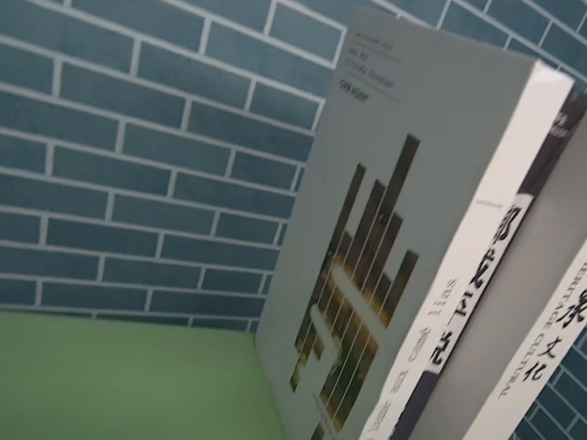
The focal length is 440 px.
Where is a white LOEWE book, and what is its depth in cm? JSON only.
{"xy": [440, 110], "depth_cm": 22.2}
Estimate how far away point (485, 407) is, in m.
0.263
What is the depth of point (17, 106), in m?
0.443
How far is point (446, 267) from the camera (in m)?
0.217
